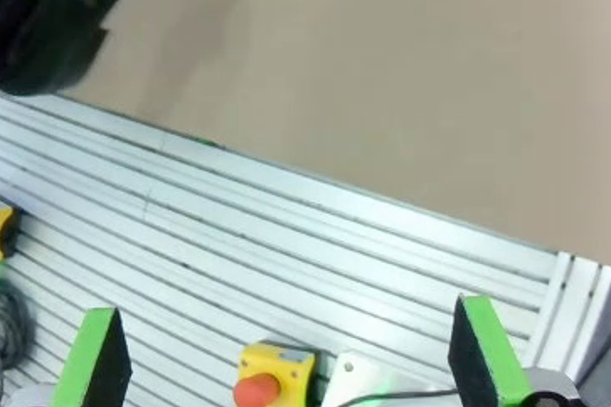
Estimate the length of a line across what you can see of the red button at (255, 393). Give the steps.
Physical size ≈ 4.4 cm
Edges: (234, 393), (278, 393)
Apparent size = 278 - 234 = 44 px
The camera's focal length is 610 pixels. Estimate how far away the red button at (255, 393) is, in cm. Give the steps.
Distance from the camera = focal length · physical size / apparent size = 610 · 4.4 / 44 = 61.0 cm
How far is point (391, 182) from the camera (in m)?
0.486
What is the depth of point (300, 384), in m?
0.593
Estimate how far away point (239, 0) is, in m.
0.549
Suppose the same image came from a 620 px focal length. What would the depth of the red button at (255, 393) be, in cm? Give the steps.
Distance from the camera = focal length · physical size / apparent size = 620 · 4.4 / 44 = 62.0 cm
